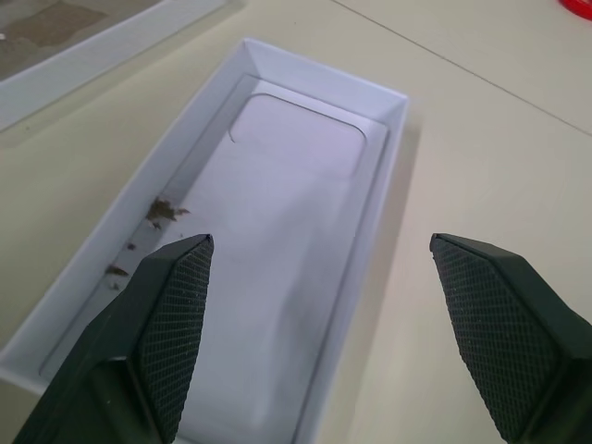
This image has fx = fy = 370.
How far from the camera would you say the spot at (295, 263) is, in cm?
It's roughly 17.0 centimeters from the lens.
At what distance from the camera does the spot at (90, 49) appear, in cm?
Approximately 19.0 centimeters.
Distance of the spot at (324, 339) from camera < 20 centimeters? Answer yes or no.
Yes.
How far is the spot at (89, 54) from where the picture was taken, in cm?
Roughly 19.1 centimeters from the viewpoint.
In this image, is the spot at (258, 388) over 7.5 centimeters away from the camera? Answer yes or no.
Yes.
